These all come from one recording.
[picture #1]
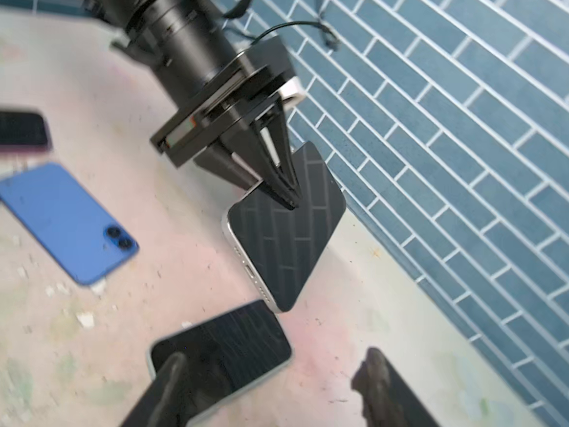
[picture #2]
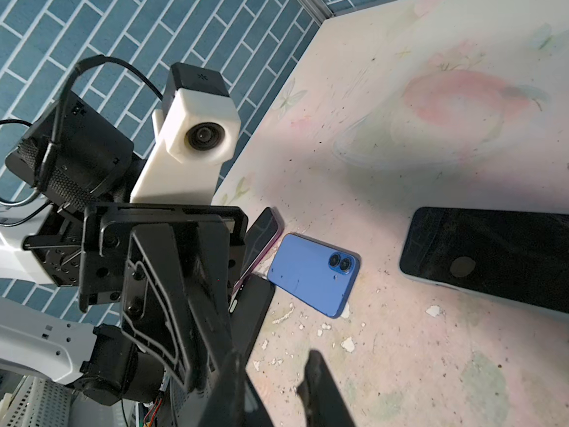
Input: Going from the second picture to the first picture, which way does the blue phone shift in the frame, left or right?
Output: left
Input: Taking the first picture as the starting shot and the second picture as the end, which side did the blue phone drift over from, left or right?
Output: left
